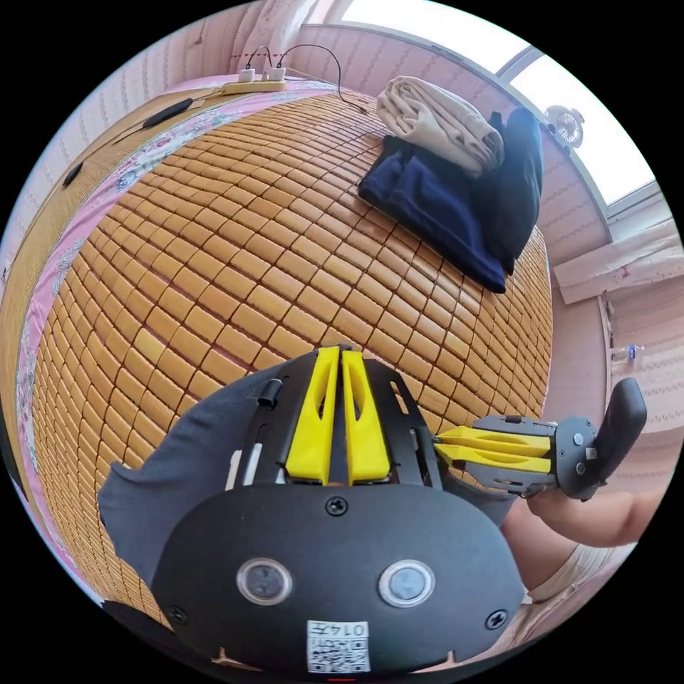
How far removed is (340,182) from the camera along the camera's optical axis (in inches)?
8.56

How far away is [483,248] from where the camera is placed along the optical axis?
232mm

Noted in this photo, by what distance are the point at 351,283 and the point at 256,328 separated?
0.340ft

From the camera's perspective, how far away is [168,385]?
138 mm

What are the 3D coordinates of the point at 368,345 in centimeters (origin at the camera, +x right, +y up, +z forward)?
(2.2, 0.3, 19.3)

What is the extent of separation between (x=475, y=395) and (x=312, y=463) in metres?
0.242

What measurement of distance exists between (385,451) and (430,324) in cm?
18.4

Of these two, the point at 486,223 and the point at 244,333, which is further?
the point at 486,223

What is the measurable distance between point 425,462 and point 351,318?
150mm

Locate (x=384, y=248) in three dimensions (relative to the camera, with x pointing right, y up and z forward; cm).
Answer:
(4.6, 11.8, 21.7)

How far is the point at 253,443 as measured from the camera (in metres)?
0.066

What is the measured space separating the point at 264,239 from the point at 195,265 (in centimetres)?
7.7

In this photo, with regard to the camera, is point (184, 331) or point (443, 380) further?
point (443, 380)

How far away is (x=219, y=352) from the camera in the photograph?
15.6 centimetres

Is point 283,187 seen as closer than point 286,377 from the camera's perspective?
No

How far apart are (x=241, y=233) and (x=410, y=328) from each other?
20.9cm

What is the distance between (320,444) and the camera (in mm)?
68

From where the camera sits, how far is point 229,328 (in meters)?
0.162

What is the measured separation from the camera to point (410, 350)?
0.205 meters

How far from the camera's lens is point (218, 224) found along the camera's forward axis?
0.170 metres

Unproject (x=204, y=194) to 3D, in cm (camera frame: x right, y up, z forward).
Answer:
(-17.8, 19.4, 16.8)

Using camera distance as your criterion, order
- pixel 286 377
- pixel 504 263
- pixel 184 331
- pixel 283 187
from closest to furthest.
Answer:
pixel 286 377 → pixel 184 331 → pixel 283 187 → pixel 504 263

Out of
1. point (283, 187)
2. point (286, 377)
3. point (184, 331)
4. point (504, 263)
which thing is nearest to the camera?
point (286, 377)
